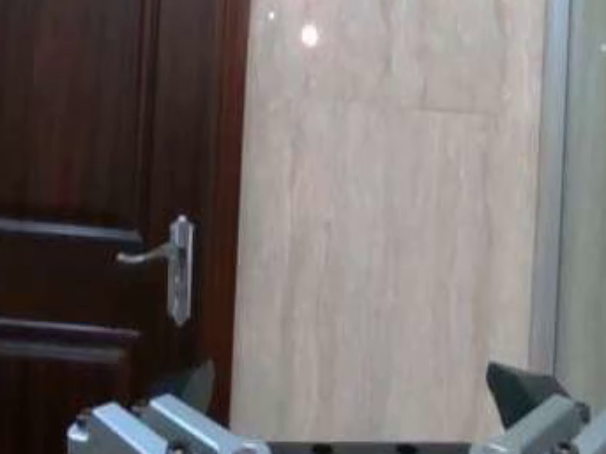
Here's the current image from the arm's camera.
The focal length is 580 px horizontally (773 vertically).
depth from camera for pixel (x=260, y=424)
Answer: 96.8 cm
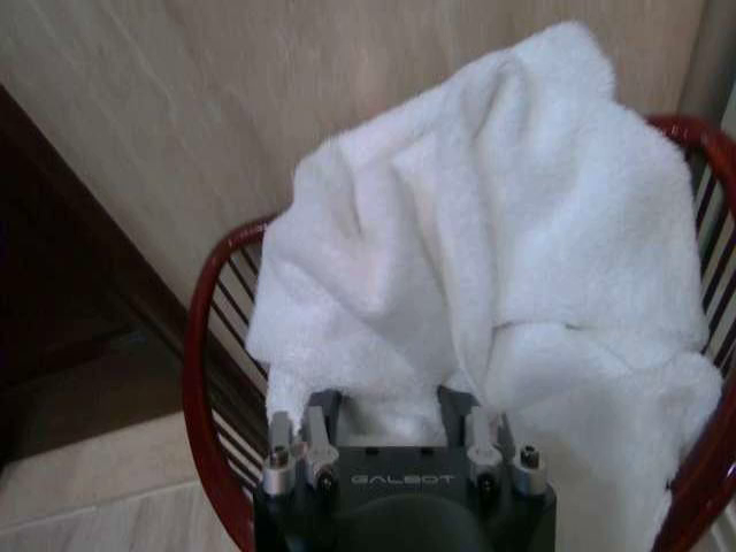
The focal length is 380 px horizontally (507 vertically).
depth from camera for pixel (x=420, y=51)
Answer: 24.3 cm
